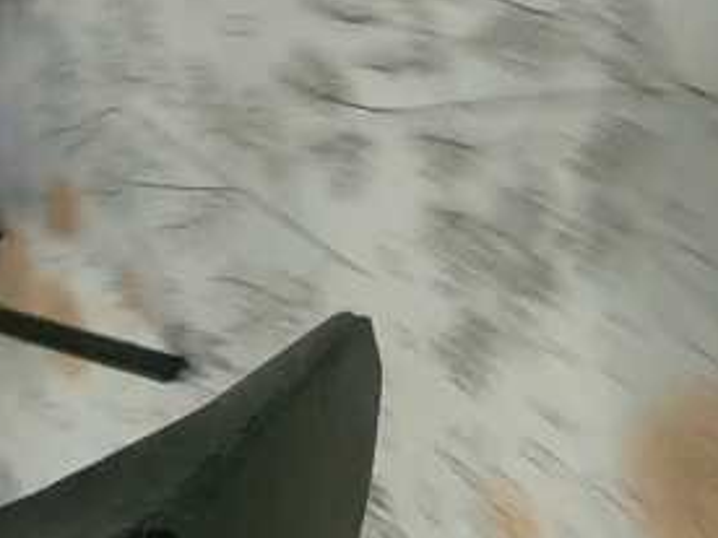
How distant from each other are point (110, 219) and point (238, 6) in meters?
0.089

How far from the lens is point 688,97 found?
16.2cm

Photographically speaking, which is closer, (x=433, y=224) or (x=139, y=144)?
(x=433, y=224)

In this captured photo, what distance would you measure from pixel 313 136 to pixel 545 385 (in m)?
0.077

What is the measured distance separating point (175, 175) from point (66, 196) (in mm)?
64

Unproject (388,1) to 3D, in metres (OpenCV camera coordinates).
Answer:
(0.006, -0.051, 0.214)

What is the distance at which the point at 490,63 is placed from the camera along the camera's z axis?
195 mm

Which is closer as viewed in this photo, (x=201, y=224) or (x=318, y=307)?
(x=318, y=307)

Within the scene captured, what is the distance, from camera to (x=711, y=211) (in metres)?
0.162

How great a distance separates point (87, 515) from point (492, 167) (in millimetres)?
125

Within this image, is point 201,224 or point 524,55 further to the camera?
point 201,224

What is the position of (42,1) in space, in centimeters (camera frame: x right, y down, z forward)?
(-8.7, -7.6, 33.2)

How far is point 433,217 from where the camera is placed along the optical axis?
21.5 centimetres

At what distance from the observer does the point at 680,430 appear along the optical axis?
17.5 cm

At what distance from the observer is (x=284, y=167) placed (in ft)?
0.821

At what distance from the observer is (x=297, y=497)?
0.112 metres

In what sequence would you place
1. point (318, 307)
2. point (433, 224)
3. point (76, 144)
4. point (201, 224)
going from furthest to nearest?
point (76, 144) → point (201, 224) → point (318, 307) → point (433, 224)

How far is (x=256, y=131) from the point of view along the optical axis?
0.258 metres

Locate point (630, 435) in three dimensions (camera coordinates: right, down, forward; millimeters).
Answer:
(45, 28, 183)

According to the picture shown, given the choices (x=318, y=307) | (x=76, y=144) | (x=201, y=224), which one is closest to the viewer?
(x=318, y=307)

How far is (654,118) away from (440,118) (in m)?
0.050

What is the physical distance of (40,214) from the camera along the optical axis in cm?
35.8

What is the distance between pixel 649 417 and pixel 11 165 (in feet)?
0.814
